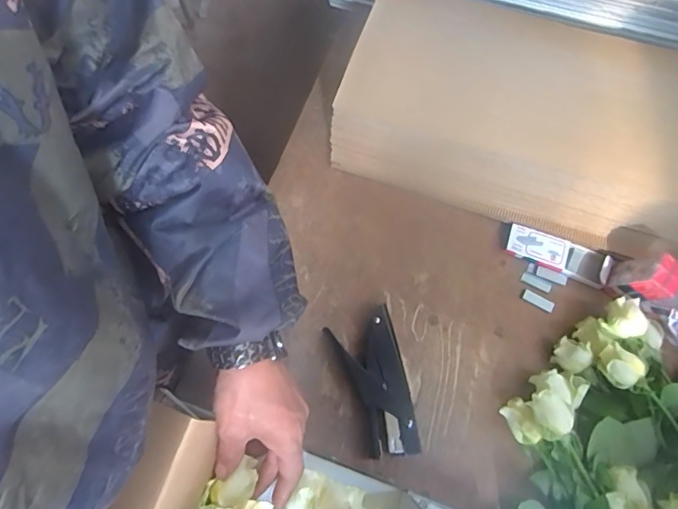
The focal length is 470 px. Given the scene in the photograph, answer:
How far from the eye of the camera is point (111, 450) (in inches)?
10.34

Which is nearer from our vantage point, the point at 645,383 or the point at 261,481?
the point at 261,481

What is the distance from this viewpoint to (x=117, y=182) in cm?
31.3

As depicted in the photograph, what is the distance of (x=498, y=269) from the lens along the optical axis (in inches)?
21.74

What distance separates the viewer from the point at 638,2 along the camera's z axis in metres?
0.56

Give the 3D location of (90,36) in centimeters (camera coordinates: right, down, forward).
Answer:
(-13.6, -11.9, 25.4)

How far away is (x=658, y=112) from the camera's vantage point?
0.52 metres

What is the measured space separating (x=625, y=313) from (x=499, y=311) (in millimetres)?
124

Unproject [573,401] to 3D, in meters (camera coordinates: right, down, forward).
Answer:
(0.233, 0.146, 0.462)

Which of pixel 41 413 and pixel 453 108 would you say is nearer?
pixel 41 413

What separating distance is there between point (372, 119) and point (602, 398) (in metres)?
0.38

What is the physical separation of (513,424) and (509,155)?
0.921 ft

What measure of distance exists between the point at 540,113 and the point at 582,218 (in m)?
0.13

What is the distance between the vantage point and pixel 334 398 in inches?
19.67

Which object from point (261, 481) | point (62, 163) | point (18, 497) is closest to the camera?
point (18, 497)

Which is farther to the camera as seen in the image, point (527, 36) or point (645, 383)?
point (527, 36)

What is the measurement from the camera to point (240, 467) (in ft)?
1.35

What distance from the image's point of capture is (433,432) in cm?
48.5

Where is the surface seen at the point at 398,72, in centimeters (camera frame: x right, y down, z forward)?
(6.9, -21.1, 54.0)

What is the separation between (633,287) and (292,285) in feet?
1.24

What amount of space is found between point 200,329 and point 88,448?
11.9 cm

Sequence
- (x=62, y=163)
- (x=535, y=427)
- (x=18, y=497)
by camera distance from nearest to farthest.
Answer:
(x=18, y=497) < (x=62, y=163) < (x=535, y=427)

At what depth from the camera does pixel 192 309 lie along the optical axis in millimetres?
342
